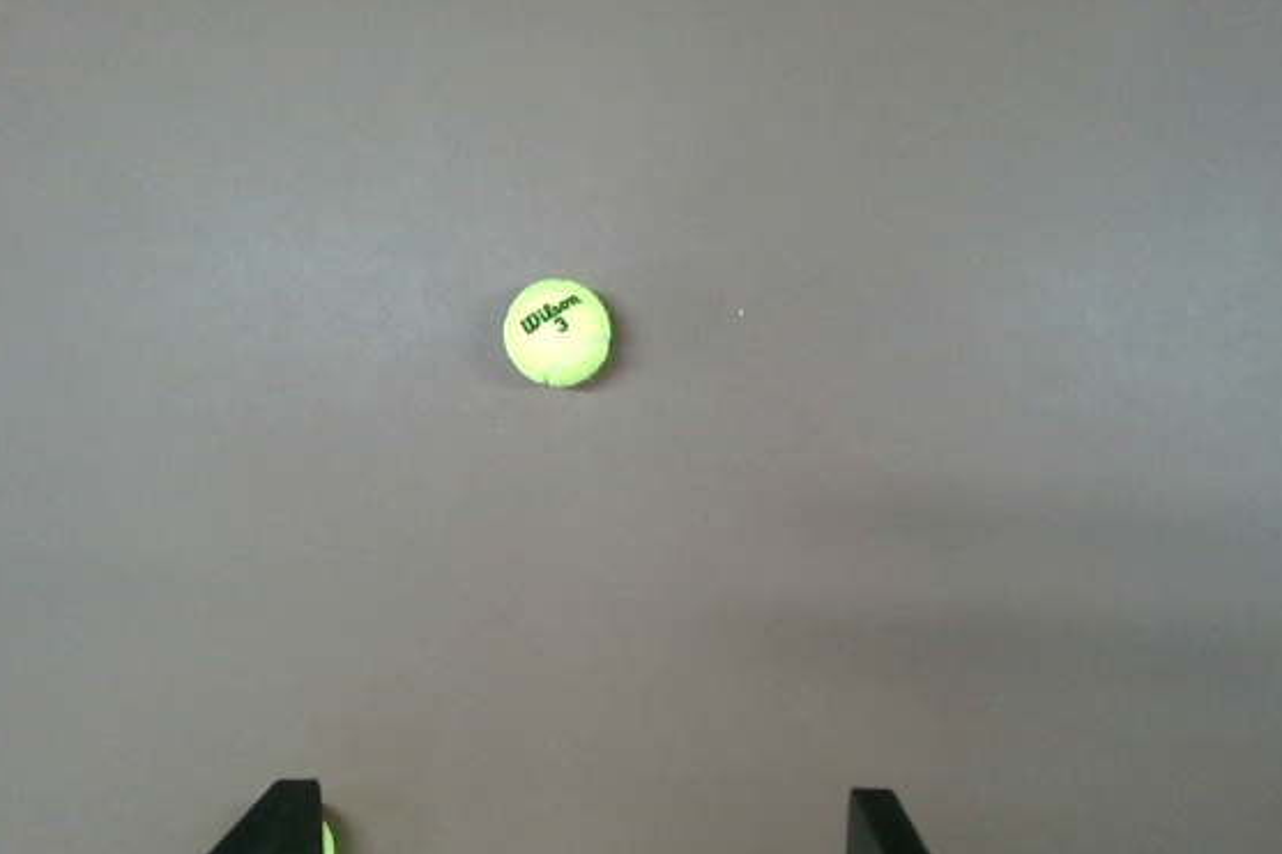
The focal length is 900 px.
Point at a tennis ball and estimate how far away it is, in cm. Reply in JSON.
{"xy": [558, 332], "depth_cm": 55.4}
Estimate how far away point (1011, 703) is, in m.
0.636
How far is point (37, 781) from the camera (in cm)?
66.6
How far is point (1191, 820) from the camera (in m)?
0.644
